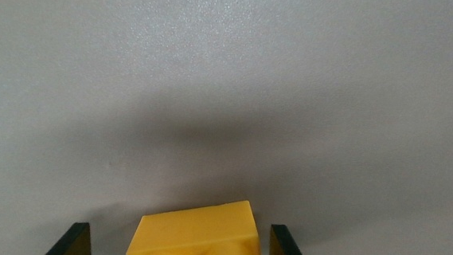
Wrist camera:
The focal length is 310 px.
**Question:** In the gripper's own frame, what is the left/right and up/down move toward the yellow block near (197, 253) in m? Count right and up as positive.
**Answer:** 0.009, 0.000

